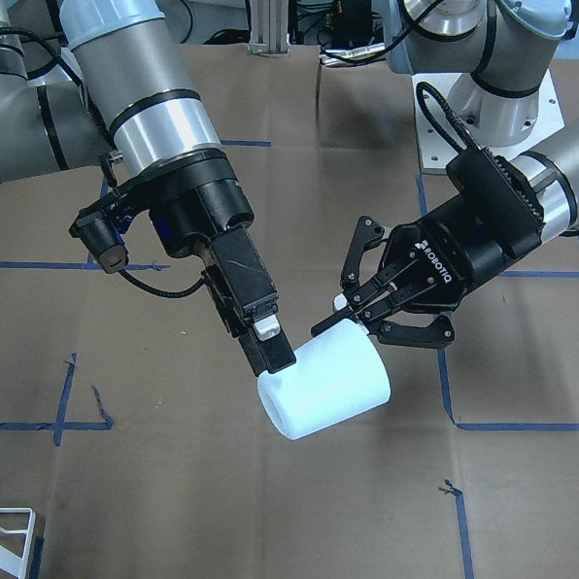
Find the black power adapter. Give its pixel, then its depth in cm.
(356, 21), 221.8 cm
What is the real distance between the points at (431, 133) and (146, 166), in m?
0.703
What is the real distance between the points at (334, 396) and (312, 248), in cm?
50.6
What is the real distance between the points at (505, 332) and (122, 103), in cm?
62.0
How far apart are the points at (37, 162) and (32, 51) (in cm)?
47.1
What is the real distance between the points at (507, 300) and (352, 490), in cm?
35.7
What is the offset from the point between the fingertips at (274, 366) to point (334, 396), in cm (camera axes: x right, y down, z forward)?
4.7, 2.2, -1.6
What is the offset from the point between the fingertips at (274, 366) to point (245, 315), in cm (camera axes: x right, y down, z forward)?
-1.7, -4.0, -5.7
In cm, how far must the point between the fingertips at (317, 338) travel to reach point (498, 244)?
16.2
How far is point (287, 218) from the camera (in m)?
1.017
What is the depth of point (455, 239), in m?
0.530
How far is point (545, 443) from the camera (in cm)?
86.1
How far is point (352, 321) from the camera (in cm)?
53.2
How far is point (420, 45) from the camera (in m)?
0.933
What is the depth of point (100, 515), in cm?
79.3
